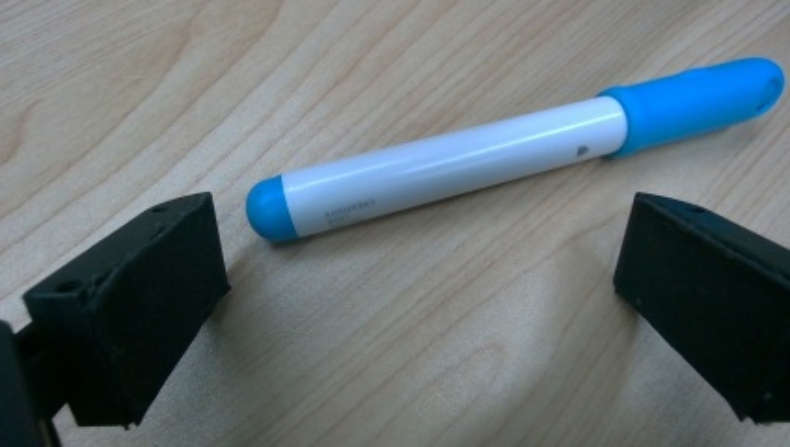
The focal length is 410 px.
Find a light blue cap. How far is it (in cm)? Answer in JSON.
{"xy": [686, 105], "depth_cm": 9.7}
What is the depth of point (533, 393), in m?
0.088
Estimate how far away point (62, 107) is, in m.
0.113
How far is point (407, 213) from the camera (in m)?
0.103
